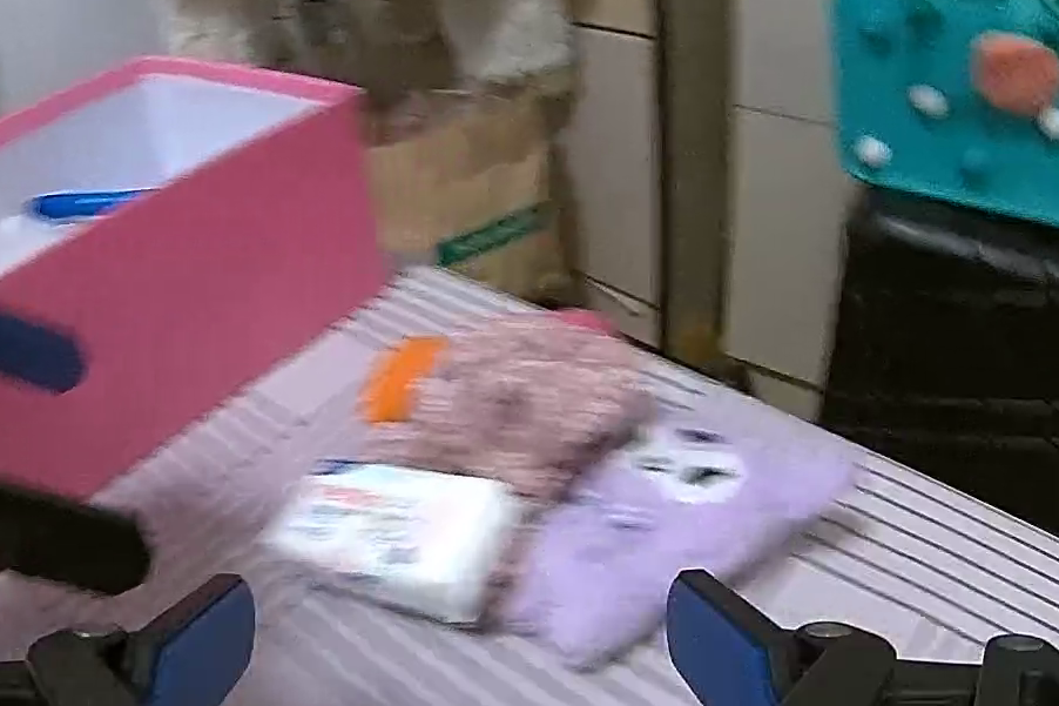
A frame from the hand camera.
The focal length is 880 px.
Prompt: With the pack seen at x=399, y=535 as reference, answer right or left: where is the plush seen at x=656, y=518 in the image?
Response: Right

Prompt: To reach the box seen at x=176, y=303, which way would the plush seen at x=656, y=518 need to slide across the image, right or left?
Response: Left

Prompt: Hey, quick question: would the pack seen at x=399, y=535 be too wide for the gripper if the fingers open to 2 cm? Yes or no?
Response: Yes

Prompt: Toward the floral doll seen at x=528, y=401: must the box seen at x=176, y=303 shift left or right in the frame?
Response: Right

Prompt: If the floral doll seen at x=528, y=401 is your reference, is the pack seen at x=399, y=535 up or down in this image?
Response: Down

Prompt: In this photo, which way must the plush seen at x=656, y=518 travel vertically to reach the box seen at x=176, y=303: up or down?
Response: Up

